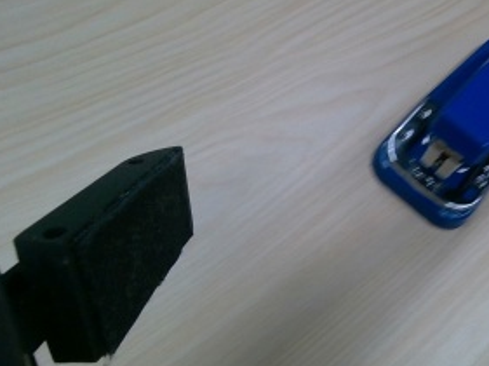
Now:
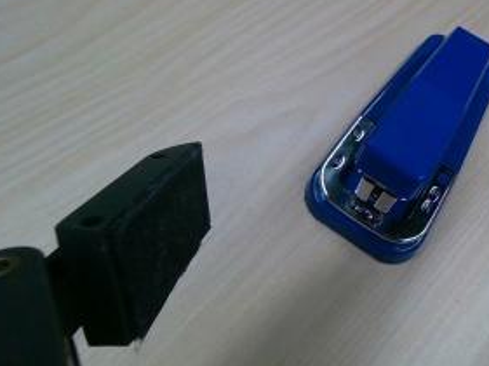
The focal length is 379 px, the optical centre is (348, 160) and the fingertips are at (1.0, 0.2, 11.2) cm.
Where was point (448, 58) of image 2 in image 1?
out of view
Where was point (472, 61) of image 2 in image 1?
out of view
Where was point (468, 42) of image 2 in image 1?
out of view
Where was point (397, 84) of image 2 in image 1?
[459, 77]
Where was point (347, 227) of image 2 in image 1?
[408, 190]
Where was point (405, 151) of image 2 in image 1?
[475, 121]
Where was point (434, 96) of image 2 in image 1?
out of view
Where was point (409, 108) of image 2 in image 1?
[479, 88]
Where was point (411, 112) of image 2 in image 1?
[481, 91]
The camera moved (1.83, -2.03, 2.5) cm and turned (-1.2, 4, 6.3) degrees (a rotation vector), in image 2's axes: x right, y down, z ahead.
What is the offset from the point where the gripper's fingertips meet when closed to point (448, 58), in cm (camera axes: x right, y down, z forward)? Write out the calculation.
Match in image 1: out of view, so can't triangulate
Depth by eye ~ 16.5 cm
Right of the camera = (x - centre x) * depth / focal length = (448 - 348) * 16.5 / 379 = 4.4 cm
Down from the camera = (y - centre y) * depth / focal length = (58 - 160) * 16.5 / 379 = -4.4 cm
From the fingertips = (right, down, depth) - fingertips = (4.4, -4.4, 16.5) - (1.0, 0.2, 11.2) = (3.4, -4.6, 5.3) cm
If I closed now, would that point be between the fingertips? no
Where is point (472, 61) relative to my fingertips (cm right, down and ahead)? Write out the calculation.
Match in image 1: out of view, so can't triangulate
Depth by eye ~ 17.0 cm
Right of the camera = (x - centre x) * depth / focal length = (472 - 348) * 17.0 / 379 = 5.6 cm
Down from the camera = (y - centre y) * depth / focal length = (61 - 160) * 17.0 / 379 = -4.4 cm
From the fingertips = (right, down, depth) - fingertips = (5.6, -4.4, 17.0) - (1.0, 0.2, 11.2) = (4.6, -4.6, 5.8) cm
If I closed now, would that point be between the fingertips? no
